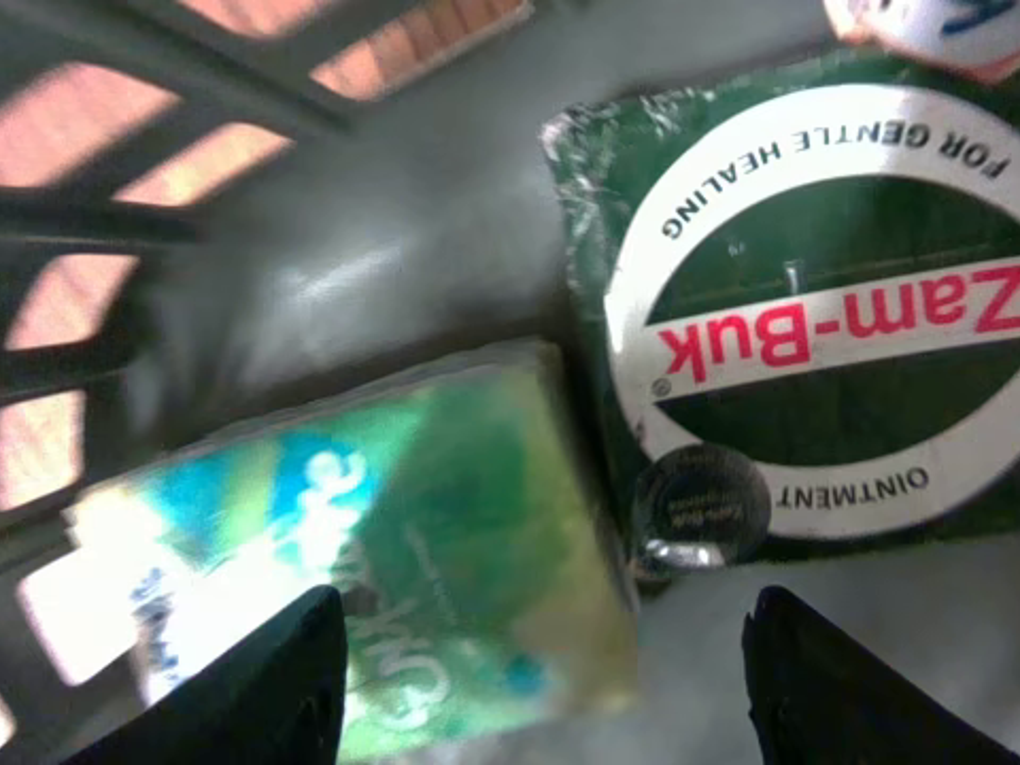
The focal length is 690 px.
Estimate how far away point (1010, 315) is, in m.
0.082
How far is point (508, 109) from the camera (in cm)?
10.1
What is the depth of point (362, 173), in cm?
10.5
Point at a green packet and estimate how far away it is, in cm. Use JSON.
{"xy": [844, 211], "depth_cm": 8.2}
